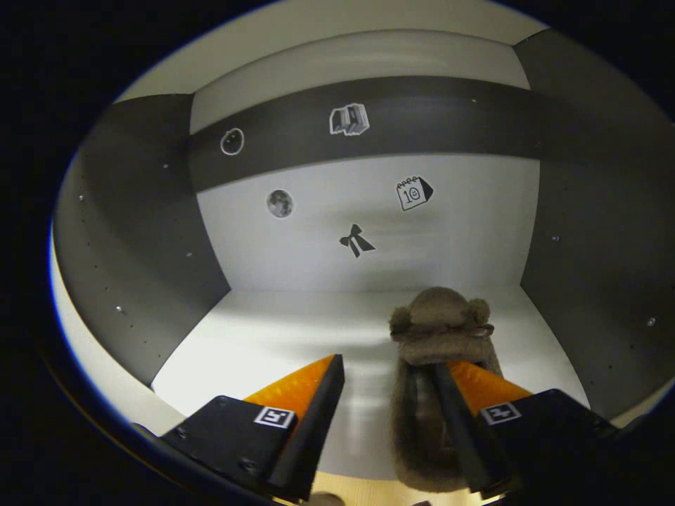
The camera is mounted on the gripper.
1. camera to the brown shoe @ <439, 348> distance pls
Around 11.8cm.
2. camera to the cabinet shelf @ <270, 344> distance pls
Around 25.6cm.
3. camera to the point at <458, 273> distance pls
Around 27.5cm.
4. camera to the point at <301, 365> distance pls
Around 21.9cm.
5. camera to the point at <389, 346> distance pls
Around 22.3cm.
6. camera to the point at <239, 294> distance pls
Around 38.7cm.
